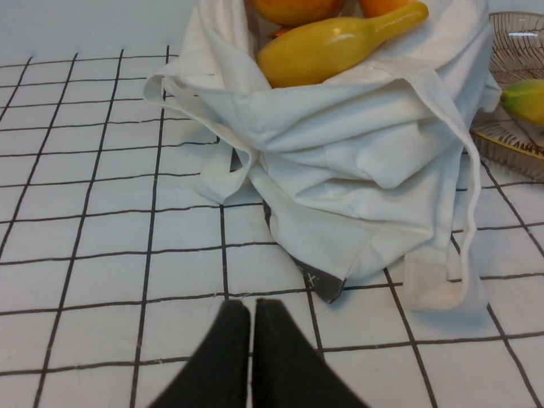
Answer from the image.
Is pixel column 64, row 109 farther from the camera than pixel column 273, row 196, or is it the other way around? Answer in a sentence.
Pixel column 64, row 109 sits farther back.
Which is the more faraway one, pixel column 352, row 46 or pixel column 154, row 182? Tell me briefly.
Looks like pixel column 154, row 182.
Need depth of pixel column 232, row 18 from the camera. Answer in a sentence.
It's roughly 13.0 in from the lens.
